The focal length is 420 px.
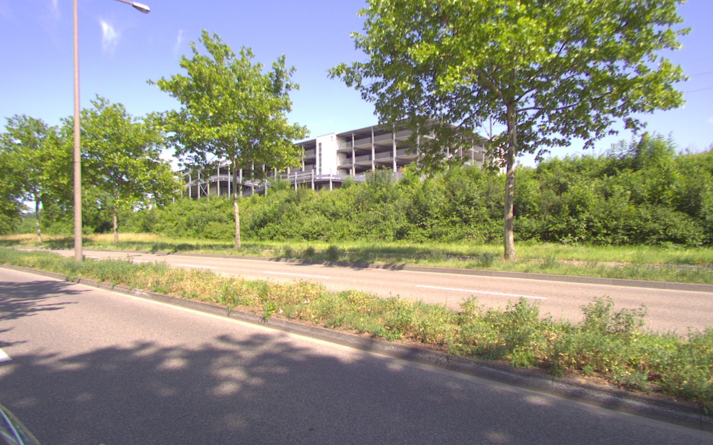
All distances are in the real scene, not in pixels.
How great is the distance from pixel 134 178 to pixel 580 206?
31006 millimetres

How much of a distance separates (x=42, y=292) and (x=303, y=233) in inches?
990

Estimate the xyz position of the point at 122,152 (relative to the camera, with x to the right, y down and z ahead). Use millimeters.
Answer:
(-17798, -5155, 31097)

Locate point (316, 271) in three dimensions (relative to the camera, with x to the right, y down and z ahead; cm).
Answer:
(-140, 166, 1444)

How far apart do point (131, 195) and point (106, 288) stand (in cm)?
2542

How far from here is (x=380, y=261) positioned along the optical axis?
15.7 meters

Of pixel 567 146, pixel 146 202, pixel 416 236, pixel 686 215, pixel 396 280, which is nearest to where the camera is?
pixel 396 280

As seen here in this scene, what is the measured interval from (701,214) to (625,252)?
4.85 metres

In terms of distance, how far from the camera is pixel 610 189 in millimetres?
23678

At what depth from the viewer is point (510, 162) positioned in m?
14.0

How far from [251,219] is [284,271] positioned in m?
29.6

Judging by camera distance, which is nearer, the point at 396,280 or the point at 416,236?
the point at 396,280

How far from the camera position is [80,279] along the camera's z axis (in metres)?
11.6

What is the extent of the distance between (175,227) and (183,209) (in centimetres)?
551

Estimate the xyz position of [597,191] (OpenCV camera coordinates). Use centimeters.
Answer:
(1394, -176, 2468)

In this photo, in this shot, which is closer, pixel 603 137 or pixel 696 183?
pixel 603 137

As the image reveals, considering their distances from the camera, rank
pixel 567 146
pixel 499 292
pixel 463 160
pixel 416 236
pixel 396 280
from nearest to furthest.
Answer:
pixel 499 292 < pixel 396 280 < pixel 567 146 < pixel 463 160 < pixel 416 236

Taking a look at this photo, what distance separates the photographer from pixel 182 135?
76.1ft

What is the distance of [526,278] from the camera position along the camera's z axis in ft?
37.7

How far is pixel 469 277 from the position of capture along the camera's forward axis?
12400 mm

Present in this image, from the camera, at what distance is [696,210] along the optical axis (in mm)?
20146

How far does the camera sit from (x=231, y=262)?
1889 cm

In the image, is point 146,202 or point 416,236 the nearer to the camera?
point 416,236
